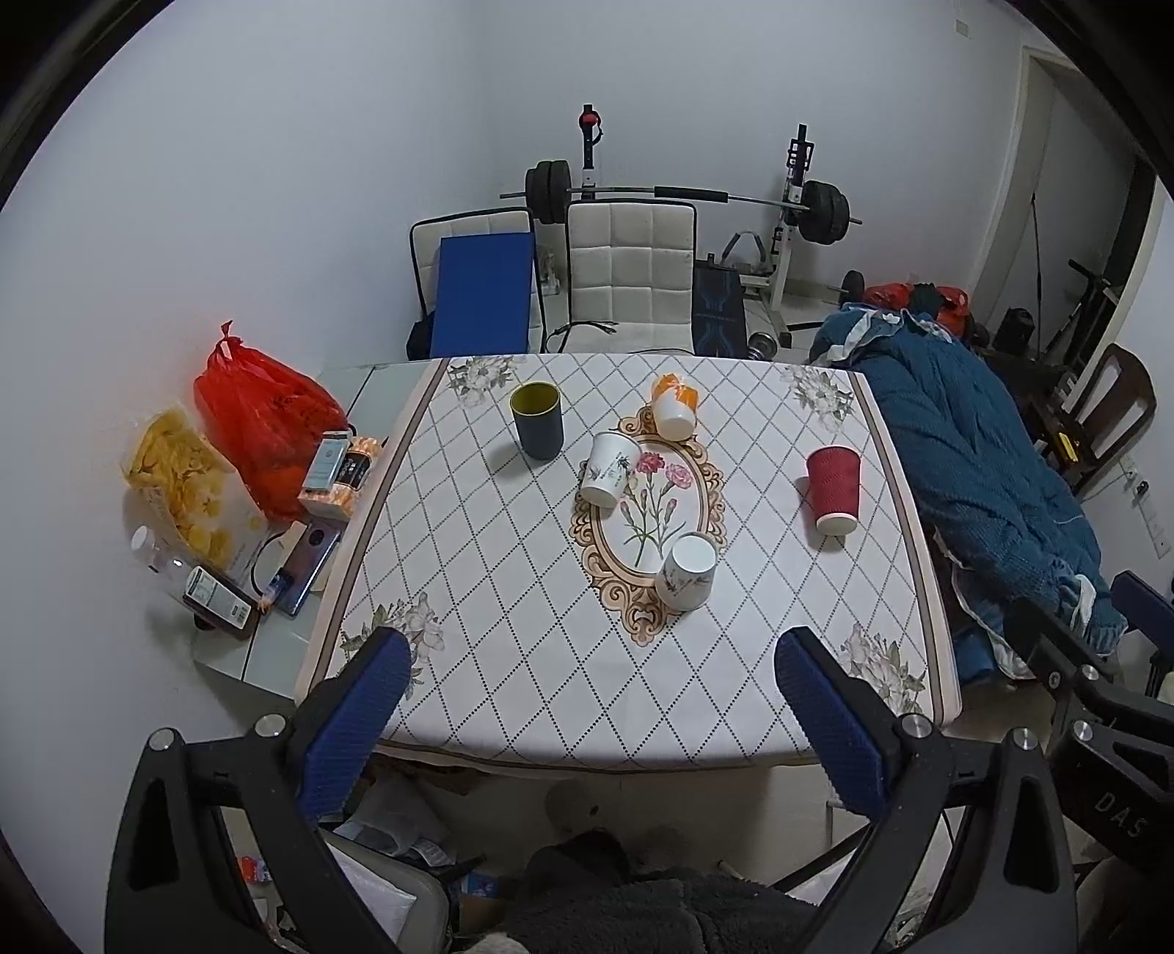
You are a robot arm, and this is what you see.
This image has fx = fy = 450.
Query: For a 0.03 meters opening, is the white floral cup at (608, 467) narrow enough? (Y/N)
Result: N
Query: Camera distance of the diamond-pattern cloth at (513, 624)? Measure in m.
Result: Around 0.554 meters
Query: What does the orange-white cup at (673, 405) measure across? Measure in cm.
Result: Around 7.6 centimeters
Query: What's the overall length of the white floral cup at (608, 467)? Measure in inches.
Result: Around 4.2 inches
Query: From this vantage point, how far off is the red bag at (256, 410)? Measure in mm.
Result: Around 578 millimeters
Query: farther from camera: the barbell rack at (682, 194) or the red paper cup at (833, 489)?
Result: The barbell rack
